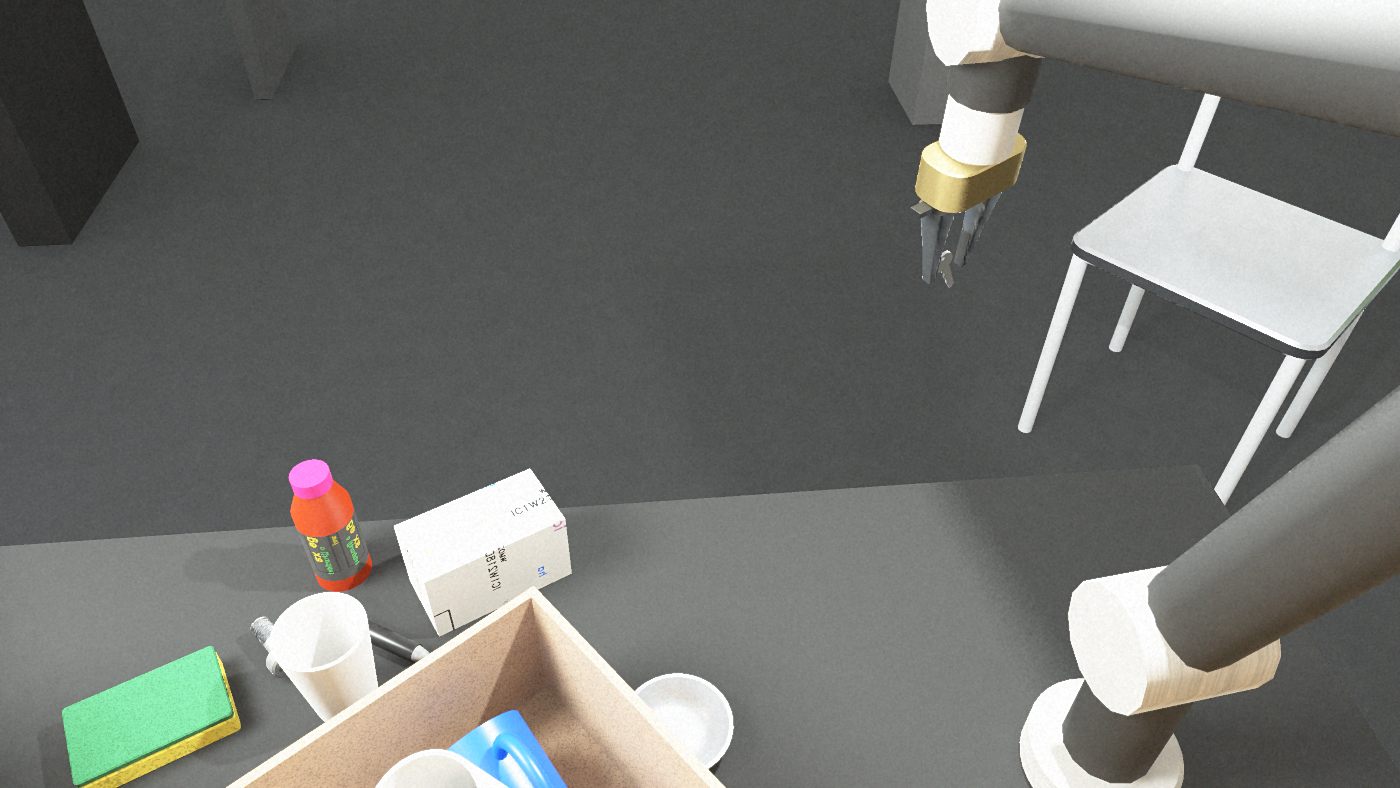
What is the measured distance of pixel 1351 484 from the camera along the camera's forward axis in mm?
421

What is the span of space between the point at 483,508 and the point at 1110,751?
497mm

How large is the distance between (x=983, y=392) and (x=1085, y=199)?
0.92m

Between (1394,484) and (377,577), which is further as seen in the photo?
(377,577)

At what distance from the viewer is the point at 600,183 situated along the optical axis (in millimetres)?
2752

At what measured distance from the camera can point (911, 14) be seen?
2976mm

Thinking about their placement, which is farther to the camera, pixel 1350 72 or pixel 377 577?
pixel 377 577

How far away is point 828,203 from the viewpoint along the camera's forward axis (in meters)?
2.69

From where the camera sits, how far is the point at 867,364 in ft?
7.19

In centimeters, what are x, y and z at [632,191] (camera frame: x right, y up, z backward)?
(-18.7, 56.0, -272.2)

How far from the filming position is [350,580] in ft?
2.71

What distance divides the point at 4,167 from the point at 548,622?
2367 millimetres

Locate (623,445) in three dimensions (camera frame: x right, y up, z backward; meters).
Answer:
(-0.155, -0.104, -1.993)

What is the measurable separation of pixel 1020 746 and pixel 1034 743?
1.17 inches

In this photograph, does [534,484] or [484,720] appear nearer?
[484,720]

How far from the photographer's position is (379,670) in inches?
30.58

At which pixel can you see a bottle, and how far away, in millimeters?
[328,527], 780 millimeters

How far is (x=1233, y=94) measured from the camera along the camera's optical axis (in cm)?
46.8

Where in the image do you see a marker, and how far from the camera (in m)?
(396,643), 0.778 m
